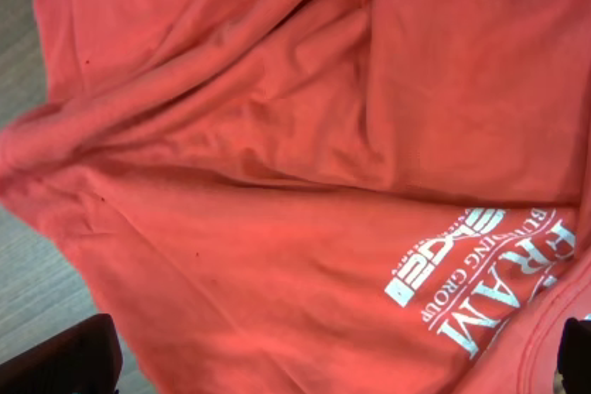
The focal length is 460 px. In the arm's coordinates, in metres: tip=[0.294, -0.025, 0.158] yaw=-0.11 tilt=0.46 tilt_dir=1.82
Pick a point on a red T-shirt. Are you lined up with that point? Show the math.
Red T-shirt: pixel (361, 148)
Going straight down, the gripper lands at: (401, 233)
Offset right in the image ≈ -0.024 m
Offset up in the image ≈ 0.048 m
Image right, in the arm's axes = (cos(yaw), sin(yaw)) = (cos(-0.11), sin(-0.11)) = (0.994, -0.110)
Image up, in the arm's axes = (-sin(yaw), cos(yaw)) = (0.110, 0.994)
Move = offset right × image right + offset up × image up = -0.024 × (0.994, -0.110) + 0.048 × (0.110, 0.994) = (-0.019, 0.050) m
Target = tip + move = (0.294, -0.025) + (-0.019, 0.050) = (0.275, 0.025) m
Distance to move = √((-0.019)² + 0.050²) = 0.053 m
Lined up (within 0.02 m)? 0.053 ≥ 0.02, so no
